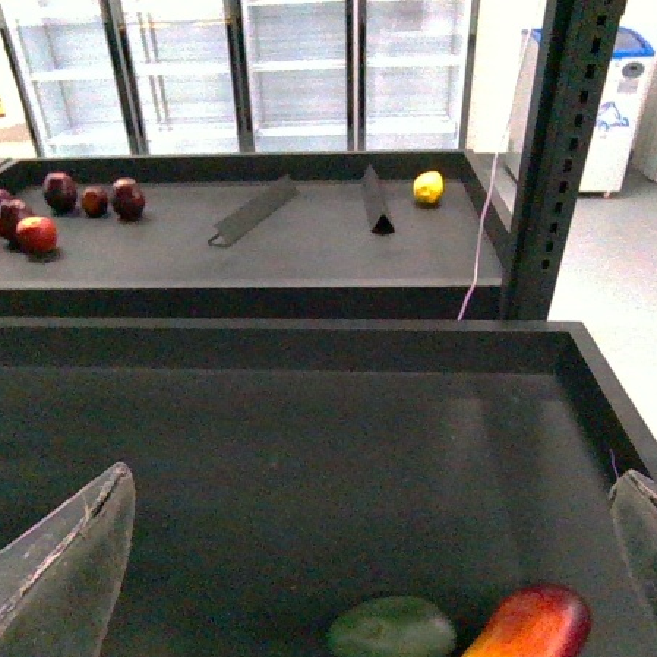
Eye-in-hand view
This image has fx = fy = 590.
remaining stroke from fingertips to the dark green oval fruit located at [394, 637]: 19.9cm.
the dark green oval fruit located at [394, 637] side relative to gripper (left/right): Right.
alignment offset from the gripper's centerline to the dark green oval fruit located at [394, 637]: 4.4cm to the right, then 33.4cm down.
